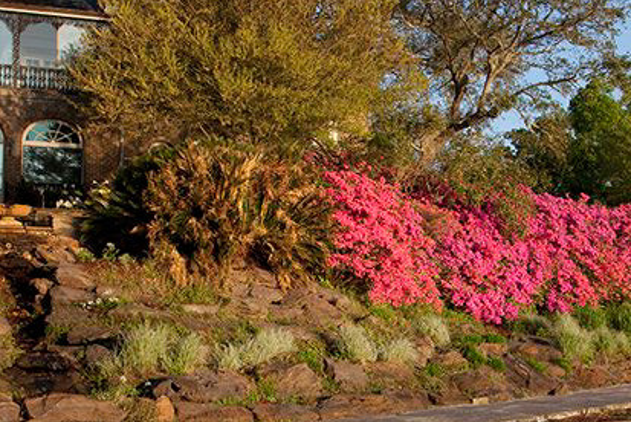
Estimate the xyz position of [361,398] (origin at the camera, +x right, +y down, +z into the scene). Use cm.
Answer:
(56, 230, 1344)

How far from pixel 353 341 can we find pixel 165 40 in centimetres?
774

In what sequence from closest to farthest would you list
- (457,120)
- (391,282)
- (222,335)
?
(222,335)
(391,282)
(457,120)

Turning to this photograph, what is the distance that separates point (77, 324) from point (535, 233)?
10208mm

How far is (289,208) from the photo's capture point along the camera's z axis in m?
16.6

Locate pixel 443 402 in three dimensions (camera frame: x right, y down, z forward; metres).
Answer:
(1.67, 2.51, 14.20)

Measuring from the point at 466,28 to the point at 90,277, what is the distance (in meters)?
15.1

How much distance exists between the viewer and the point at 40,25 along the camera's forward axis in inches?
1289

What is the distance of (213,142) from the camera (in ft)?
58.2

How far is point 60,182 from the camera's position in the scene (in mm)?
29347

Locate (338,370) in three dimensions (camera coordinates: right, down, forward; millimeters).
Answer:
(292, 2008, 13824)

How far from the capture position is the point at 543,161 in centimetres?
2882

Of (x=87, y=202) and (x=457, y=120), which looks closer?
(x=87, y=202)

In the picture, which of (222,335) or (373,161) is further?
(373,161)

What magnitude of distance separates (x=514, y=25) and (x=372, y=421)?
16790mm

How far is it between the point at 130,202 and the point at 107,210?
0.34 m

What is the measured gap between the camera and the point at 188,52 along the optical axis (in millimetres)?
20082

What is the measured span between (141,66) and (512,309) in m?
7.78

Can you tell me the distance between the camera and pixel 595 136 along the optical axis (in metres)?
34.2

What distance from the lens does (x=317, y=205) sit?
55.1ft

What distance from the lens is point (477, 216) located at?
20337mm

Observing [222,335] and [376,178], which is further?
[376,178]

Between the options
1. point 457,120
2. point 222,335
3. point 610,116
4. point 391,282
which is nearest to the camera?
point 222,335
